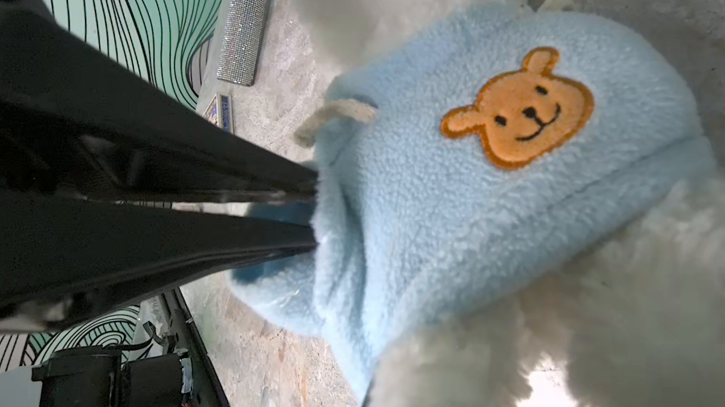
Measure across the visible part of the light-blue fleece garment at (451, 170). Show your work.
Physical size: about 13.5 cm
Edge pixels: (246, 303), (649, 44)
Size in pixels = sqrt((649 - 246)^2 + (303 - 44)^2) = 479 px
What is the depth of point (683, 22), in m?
0.15
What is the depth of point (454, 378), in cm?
7.0
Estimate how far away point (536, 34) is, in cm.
10.8
